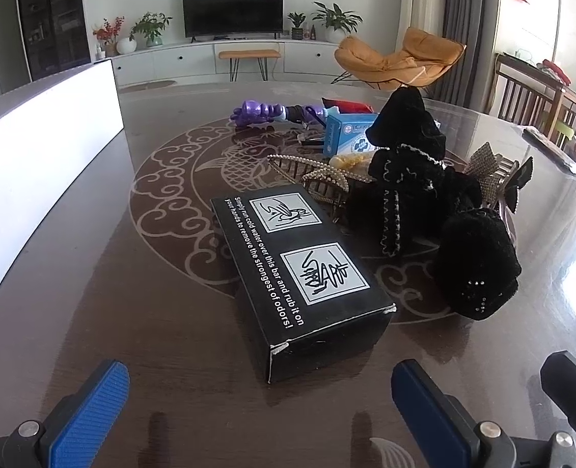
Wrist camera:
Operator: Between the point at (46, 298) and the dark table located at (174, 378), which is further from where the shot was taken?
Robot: The point at (46, 298).
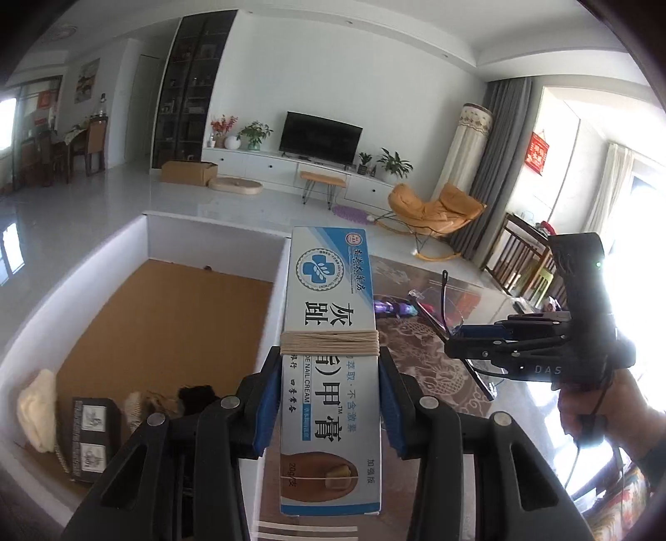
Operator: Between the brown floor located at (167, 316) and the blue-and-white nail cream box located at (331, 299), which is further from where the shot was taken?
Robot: The brown floor.
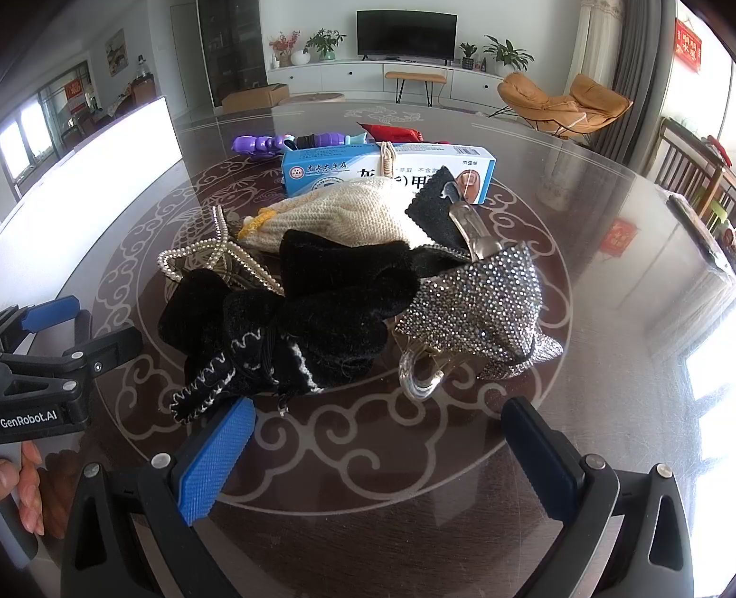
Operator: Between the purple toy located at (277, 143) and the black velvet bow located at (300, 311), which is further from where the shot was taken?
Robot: The purple toy.
